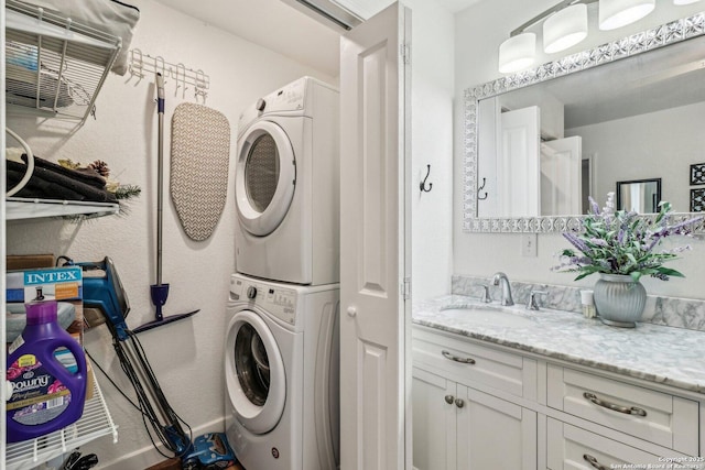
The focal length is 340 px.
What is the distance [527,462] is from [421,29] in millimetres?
2141

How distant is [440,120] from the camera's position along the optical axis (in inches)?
82.4

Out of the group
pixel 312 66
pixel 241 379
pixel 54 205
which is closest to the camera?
pixel 54 205

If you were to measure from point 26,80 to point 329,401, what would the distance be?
164 centimetres

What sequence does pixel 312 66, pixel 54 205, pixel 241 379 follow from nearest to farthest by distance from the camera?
pixel 54 205, pixel 241 379, pixel 312 66

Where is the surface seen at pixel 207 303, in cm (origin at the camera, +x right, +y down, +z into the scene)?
(-85, 40, 203)

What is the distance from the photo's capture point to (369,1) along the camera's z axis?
145 centimetres

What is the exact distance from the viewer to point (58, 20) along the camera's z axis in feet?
2.39

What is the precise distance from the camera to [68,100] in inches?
52.8

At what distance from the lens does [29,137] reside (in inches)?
58.6

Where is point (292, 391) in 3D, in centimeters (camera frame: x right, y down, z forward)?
(-25, 66, 145)

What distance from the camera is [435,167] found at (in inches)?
81.6

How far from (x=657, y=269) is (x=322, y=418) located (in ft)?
4.91

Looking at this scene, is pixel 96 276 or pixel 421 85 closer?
pixel 96 276

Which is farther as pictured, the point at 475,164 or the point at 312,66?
the point at 312,66

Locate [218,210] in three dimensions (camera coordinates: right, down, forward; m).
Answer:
(-0.80, -0.14, 2.05)

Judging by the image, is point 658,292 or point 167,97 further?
point 167,97

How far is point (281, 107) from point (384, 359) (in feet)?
3.91

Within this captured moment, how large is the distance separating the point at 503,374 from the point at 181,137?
76.1 inches

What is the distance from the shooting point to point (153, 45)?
5.92 feet

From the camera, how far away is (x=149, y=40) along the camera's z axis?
1.79m

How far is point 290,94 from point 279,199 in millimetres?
489

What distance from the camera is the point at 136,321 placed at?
1762 mm
